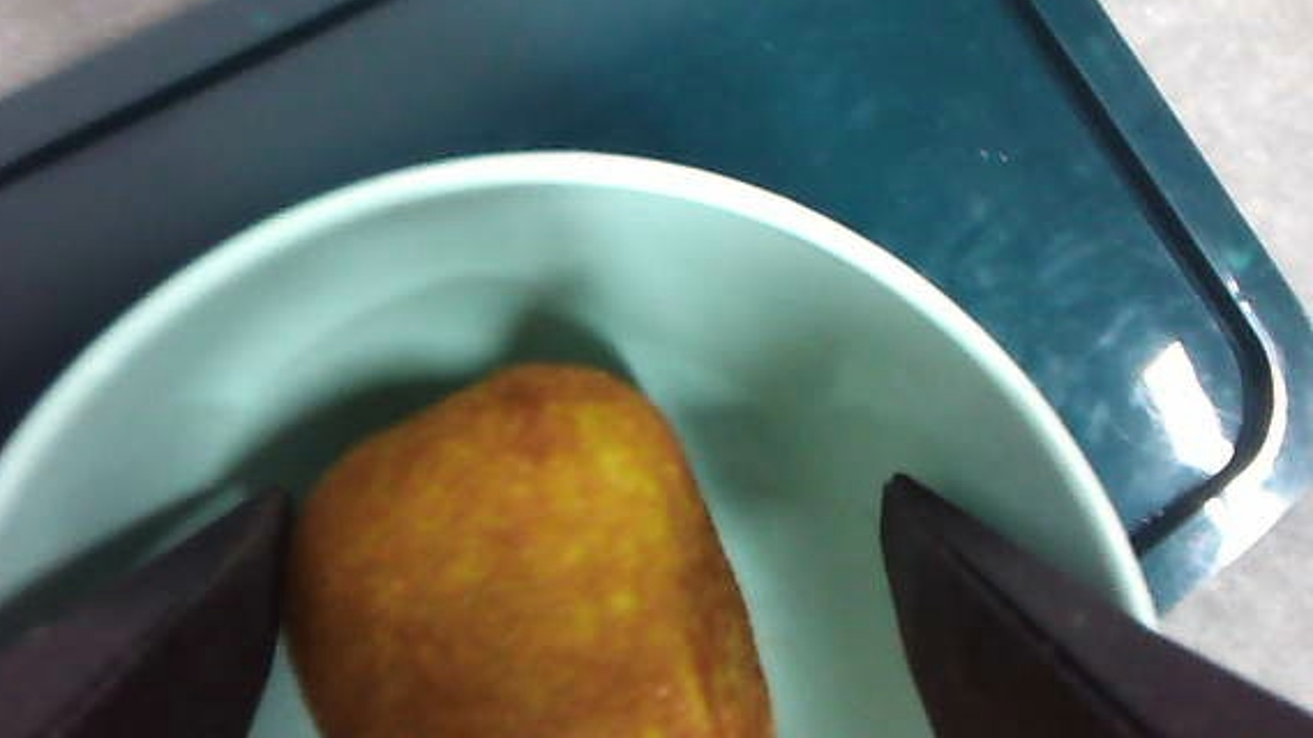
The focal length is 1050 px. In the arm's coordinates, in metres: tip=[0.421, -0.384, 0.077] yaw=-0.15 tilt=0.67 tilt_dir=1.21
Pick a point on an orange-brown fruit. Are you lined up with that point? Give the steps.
Orange-brown fruit: at (529, 593)
Where the gripper would land if lowered vertically: (600, 511)
Error right in the picture ≈ -0.010 m
Error up in the picture ≈ -0.010 m
Picture right, in the arm's axes = (cos(yaw), sin(yaw)) = (cos(-0.15), sin(-0.15)) = (0.989, -0.149)
Picture up, in the arm's axes = (-sin(yaw), cos(yaw)) = (0.149, 0.989)
Move = error right × picture right + error up × picture up = -0.010 × (0.989, -0.149) + (-0.010) × (0.149, 0.989) = (-0.011, -0.008) m
New position = tip + move = (0.421, -0.384) + (-0.011, -0.008) = (0.410, -0.392) m
Length of the move = √((-0.011)² + (-0.008)²) = 0.014 m
Lined up (within 0.02 m)? 0.014 < 0.02, so yes
